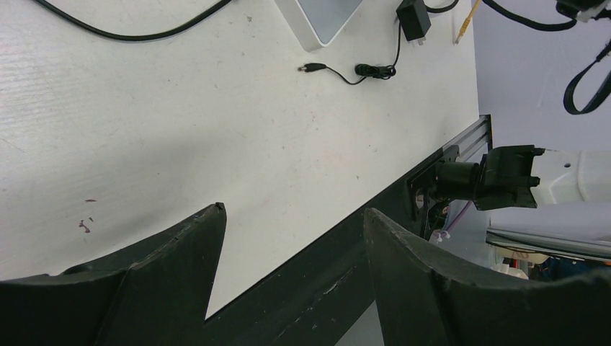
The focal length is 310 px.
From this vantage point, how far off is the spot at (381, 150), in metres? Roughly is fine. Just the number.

0.42

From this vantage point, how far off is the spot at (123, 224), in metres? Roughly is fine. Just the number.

0.20

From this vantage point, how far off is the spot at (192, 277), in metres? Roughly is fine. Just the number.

0.11

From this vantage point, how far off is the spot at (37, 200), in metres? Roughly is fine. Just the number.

0.17

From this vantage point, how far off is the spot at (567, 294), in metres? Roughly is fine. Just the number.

0.04

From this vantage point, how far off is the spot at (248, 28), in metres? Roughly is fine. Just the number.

0.26

